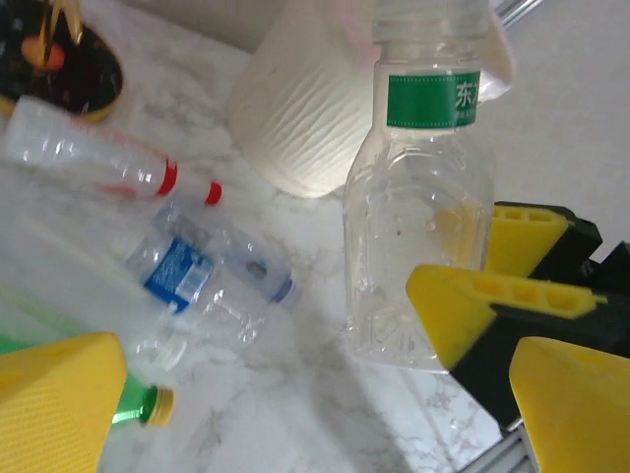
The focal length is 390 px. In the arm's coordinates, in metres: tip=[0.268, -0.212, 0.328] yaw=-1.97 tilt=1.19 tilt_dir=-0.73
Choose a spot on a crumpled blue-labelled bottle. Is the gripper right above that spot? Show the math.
Crumpled blue-labelled bottle: pixel (212, 287)
Where the gripper would land: (71, 432)
Offset right in the image: about 0.071 m
Offset up in the image: about 0.125 m
Image right, in the arm's axes = (cos(yaw), sin(yaw)) = (cos(-1.97), sin(-1.97)) = (-0.389, -0.921)
Image up, in the arm's axes = (-sin(yaw), cos(yaw)) = (0.921, -0.389)
Move = offset right * image right + offset up * image up = 0.071 * (-0.389, -0.921) + 0.125 * (0.921, -0.389) = (0.088, -0.114) m
New position = tip + move = (0.268, -0.212) + (0.088, -0.114) = (0.356, -0.326) m
Distance to move = sqrt(0.088^2 + (-0.114)^2) = 0.144 m
Lined up (within 0.02 m)? 0.144 >= 0.02, so no
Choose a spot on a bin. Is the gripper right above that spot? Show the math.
Bin: pixel (295, 128)
Where the gripper would land: (71, 432)
Offset right in the image: about 0.122 m
Offset up in the image: about 0.330 m
Image right, in the arm's axes = (cos(yaw), sin(yaw)) = (cos(-1.97), sin(-1.97)) = (-0.389, -0.921)
Image up, in the arm's axes = (-sin(yaw), cos(yaw)) = (0.921, -0.389)
Move = offset right * image right + offset up * image up = 0.122 * (-0.389, -0.921) + 0.330 * (0.921, -0.389) = (0.256, -0.241) m
New position = tip + move = (0.268, -0.212) + (0.256, -0.241) = (0.524, -0.453) m
Distance to move = sqrt(0.256^2 + (-0.241)^2) = 0.352 m
Lined up (within 0.02 m)? 0.352 >= 0.02, so no
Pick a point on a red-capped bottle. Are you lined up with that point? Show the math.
Red-capped bottle: pixel (99, 163)
Where the gripper would land: (71, 432)
Offset right in the image: about -0.054 m (measured in the arm's xy plane; from this camera angle, the point appears right of the landing spot)
Offset up in the image: about 0.217 m
Image right, in the arm's axes = (cos(yaw), sin(yaw)) = (cos(-1.97), sin(-1.97)) = (-0.389, -0.921)
Image up, in the arm's axes = (-sin(yaw), cos(yaw)) = (0.921, -0.389)
Move = offset right * image right + offset up * image up = -0.054 * (-0.389, -0.921) + 0.217 * (0.921, -0.389) = (0.221, -0.035) m
New position = tip + move = (0.268, -0.212) + (0.221, -0.035) = (0.489, -0.247) m
Distance to move = sqrt(0.221^2 + (-0.035)^2) = 0.224 m
Lined up (within 0.02 m)? 0.224 >= 0.02, so no
